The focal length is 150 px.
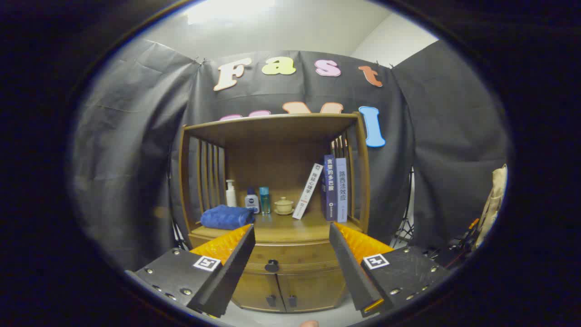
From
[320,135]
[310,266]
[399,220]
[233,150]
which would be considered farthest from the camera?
[399,220]

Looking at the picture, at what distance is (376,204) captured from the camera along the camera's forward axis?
2.756 ft

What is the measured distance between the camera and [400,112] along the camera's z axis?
0.833 metres

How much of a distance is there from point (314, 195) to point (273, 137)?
376mm

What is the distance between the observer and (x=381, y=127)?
84.7 centimetres

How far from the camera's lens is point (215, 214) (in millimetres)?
437

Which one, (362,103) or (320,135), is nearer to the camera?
(320,135)

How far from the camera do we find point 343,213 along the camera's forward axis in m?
0.482

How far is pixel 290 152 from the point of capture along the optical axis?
0.741 meters

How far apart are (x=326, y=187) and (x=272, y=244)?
0.289 m

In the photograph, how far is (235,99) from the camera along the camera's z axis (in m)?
0.767

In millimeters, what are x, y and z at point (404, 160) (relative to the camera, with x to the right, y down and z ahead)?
(796, -75, 852)

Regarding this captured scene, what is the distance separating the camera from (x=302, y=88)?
2.556 ft

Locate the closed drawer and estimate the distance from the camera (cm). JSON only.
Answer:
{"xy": [290, 260], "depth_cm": 34.3}

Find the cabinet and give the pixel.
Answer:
[272, 281]

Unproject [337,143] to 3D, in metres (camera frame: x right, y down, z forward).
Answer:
(0.188, -0.127, 0.608)

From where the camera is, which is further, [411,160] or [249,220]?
[411,160]

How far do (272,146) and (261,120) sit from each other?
341mm

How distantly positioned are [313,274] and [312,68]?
1258 millimetres
